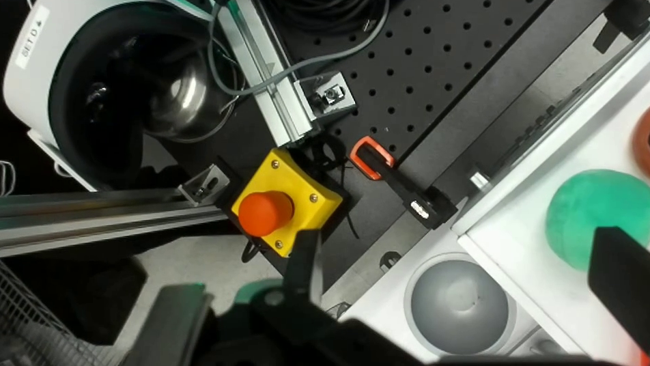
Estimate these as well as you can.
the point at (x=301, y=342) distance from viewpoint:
96 mm
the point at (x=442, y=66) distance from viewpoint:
456 mm
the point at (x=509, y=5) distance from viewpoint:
434 mm
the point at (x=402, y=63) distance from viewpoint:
469 mm
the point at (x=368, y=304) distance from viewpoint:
790 mm
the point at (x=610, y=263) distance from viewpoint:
144 mm
